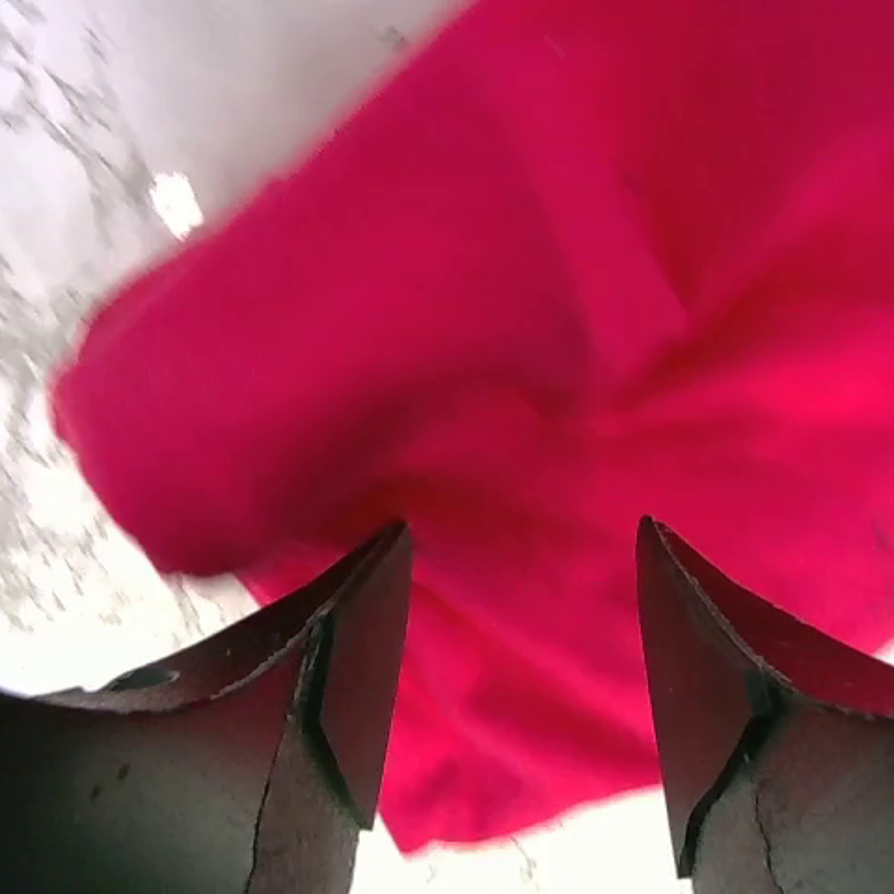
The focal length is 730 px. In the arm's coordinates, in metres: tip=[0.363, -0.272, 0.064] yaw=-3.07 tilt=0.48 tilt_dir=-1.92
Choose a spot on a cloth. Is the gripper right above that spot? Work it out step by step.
Cloth: pixel (717, 269)
Where the gripper would land: (508, 509)
Offset right in the picture ≈ 0.045 m
Offset up in the picture ≈ 0.051 m
Picture right, in the arm's axes = (cos(yaw), sin(yaw)) = (cos(-3.07), sin(-3.07)) = (-0.997, -0.072)
Picture up, in the arm's axes = (-sin(yaw), cos(yaw)) = (0.072, -0.997)
Move = offset right * picture right + offset up * picture up = 0.045 * (-0.997, -0.072) + 0.051 * (0.072, -0.997) = (-0.041, -0.054) m
Target = tip + move = (0.363, -0.272) + (-0.041, -0.054) = (0.322, -0.326) m
Length of the move = sqrt((-0.041)^2 + (-0.054)^2) = 0.068 m
Lined up (within 0.02 m)? 0.068 >= 0.02, so no
